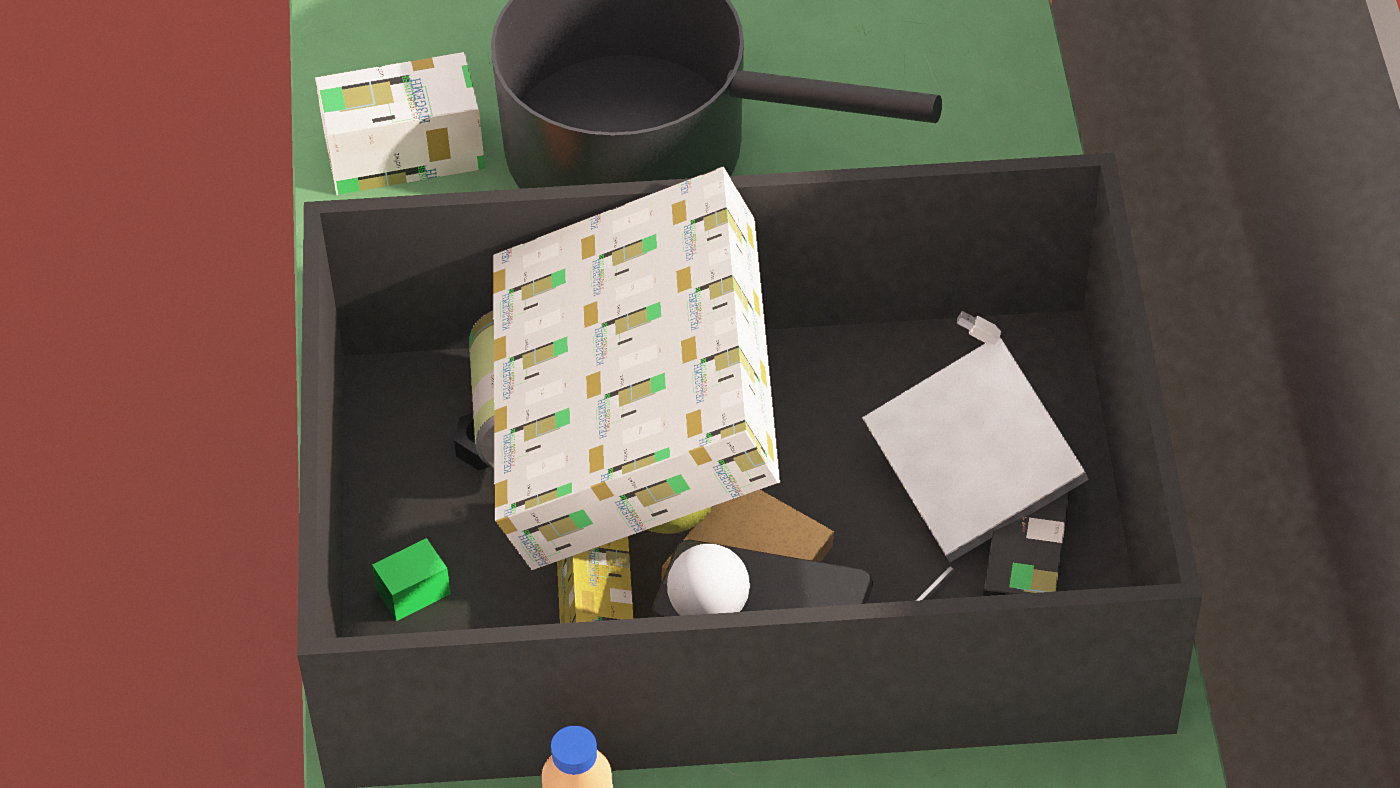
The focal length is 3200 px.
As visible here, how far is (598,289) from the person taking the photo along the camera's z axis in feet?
7.534

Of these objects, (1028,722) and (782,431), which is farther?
(782,431)

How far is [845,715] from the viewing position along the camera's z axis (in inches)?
87.01

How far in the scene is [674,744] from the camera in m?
2.225

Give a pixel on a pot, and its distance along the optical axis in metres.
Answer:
(643, 88), 2.648 metres

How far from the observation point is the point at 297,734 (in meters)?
3.177

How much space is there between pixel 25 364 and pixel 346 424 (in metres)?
1.138

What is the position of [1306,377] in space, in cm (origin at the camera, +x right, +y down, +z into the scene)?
(45.5, -1.2, 239.9)

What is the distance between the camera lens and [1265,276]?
8.230ft

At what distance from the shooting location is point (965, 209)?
2392 millimetres

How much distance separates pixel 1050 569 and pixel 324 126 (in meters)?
0.696

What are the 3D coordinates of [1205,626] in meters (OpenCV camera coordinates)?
(0.453, 0.208, 2.867)

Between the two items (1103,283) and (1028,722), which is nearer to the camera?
(1028,722)

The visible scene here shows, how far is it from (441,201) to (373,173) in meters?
0.237

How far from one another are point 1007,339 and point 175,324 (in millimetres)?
1312

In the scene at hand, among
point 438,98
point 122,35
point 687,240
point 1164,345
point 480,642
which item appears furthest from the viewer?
point 122,35

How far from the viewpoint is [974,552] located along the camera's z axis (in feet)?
7.722

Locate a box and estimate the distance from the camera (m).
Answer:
(975,448), 2.349 m

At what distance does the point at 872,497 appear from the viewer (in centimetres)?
238.6
